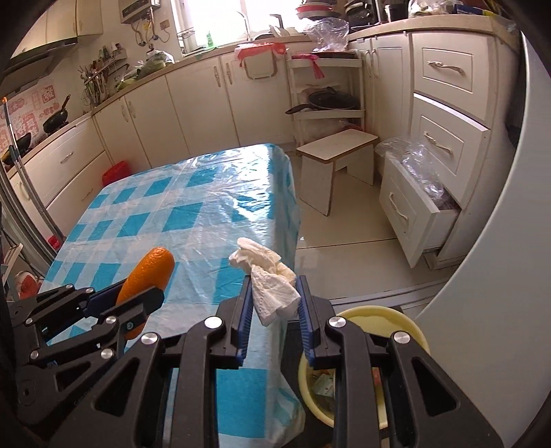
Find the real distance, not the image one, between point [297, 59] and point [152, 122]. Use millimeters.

1032 millimetres

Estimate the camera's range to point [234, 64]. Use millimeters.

919 millimetres

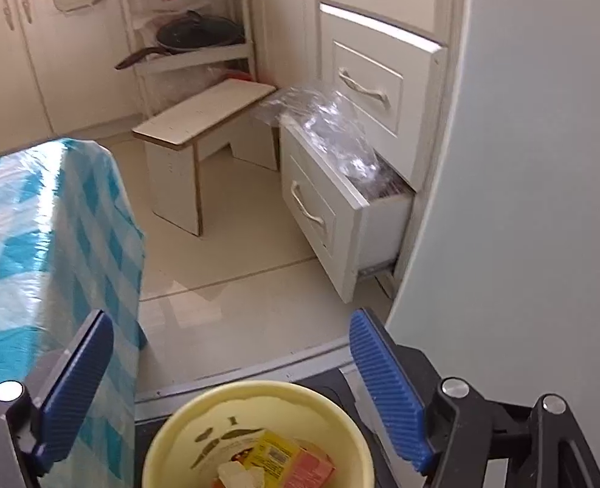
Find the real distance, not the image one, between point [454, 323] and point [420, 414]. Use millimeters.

243 millimetres

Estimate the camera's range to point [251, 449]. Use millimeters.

444 millimetres

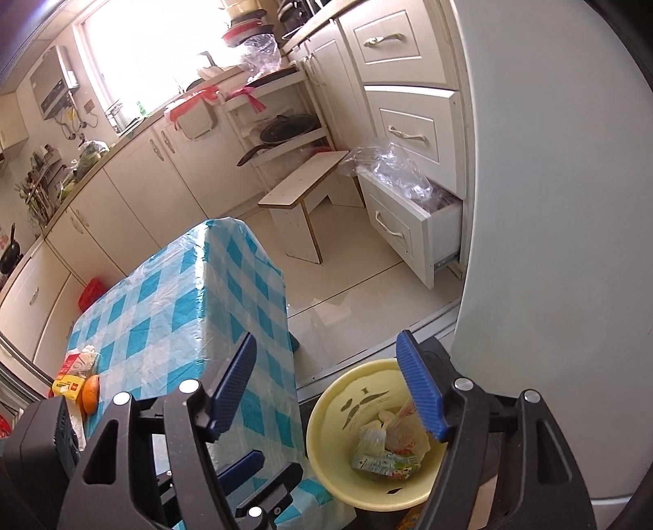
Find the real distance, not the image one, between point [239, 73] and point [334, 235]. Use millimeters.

911 millimetres

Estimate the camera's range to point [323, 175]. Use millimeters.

792 millimetres

